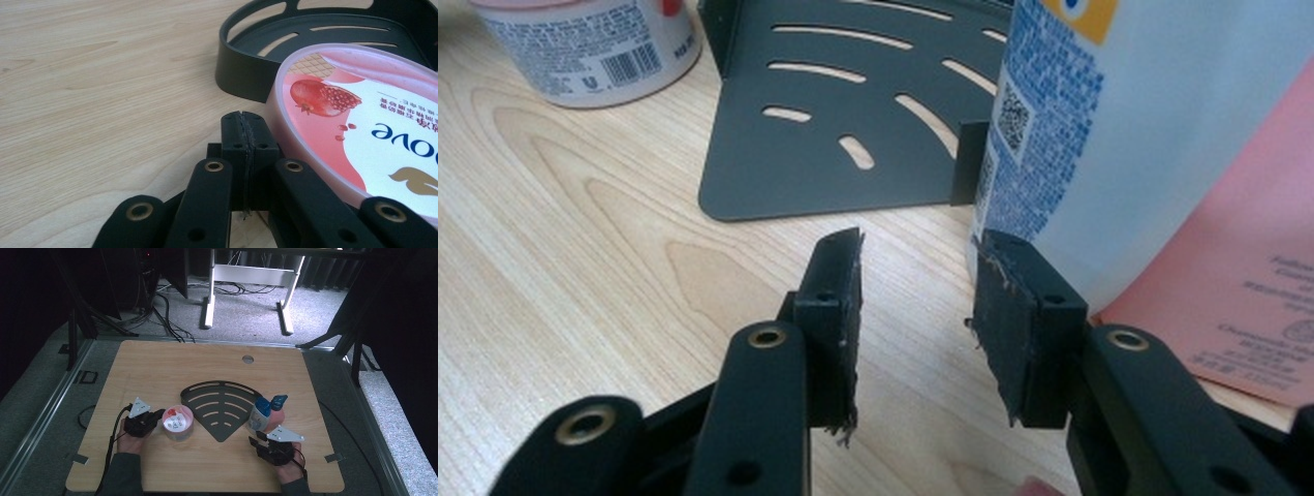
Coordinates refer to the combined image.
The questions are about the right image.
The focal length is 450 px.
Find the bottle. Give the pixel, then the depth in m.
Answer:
(1141, 133), 0.076 m

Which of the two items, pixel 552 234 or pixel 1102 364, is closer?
pixel 1102 364

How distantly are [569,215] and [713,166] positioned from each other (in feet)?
0.201

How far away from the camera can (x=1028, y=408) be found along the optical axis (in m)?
0.078

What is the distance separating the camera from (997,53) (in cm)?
24.5

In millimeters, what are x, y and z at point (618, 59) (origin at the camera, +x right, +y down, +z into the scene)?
(-126, -92, 219)

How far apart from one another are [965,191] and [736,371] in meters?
0.131

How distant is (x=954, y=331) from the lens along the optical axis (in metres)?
0.147

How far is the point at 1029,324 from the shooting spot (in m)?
0.073

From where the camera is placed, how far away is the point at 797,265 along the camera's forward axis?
16.5cm

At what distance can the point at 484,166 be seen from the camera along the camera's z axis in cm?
20.5

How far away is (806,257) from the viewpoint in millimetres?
167

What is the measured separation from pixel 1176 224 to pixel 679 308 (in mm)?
147

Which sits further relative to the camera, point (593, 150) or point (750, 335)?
point (593, 150)

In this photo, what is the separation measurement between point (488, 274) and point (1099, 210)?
0.677 ft

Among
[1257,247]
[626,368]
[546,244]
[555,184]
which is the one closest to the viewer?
[1257,247]

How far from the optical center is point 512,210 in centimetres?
18.8

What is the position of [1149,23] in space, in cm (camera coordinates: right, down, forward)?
(4.0, -3.3, 6.5)
